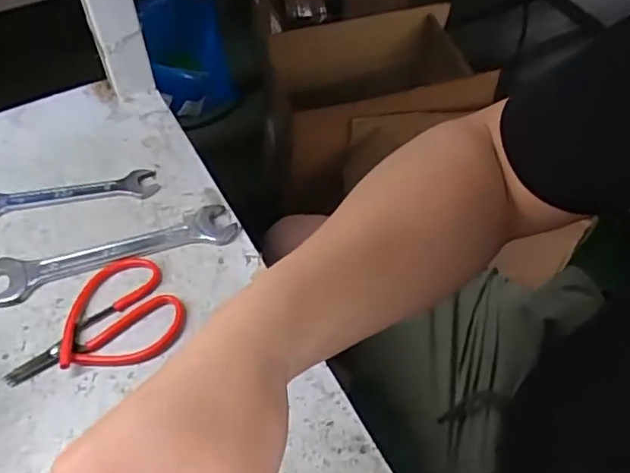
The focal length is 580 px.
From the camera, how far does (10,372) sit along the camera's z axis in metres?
0.423

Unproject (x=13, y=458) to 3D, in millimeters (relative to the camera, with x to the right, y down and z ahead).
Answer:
(-201, 148, 389)

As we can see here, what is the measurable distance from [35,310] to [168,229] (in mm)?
120

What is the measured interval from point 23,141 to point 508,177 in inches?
17.68

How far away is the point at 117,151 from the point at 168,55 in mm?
479

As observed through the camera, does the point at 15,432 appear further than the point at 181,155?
No

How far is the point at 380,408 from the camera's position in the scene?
2.051ft

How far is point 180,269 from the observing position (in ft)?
1.555

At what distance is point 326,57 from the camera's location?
1196 mm

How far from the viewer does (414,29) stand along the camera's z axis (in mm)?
1272

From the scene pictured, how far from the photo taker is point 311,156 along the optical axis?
1.015 meters

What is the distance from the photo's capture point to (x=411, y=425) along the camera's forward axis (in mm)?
619

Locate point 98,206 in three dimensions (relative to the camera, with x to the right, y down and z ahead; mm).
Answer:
(-189, -27, 510)

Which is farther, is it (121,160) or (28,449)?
(121,160)

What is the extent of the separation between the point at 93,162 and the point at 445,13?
3.283 ft

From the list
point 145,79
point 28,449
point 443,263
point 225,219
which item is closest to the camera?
point 443,263

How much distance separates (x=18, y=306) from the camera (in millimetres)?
455

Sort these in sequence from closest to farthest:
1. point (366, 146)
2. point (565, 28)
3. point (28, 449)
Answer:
point (28, 449)
point (366, 146)
point (565, 28)

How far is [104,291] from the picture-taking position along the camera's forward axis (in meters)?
0.460

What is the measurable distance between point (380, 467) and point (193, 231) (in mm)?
240

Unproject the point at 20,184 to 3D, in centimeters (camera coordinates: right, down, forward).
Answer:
(-26.8, -4.7, 52.9)

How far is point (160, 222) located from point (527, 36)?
1.762m

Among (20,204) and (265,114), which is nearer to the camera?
(20,204)
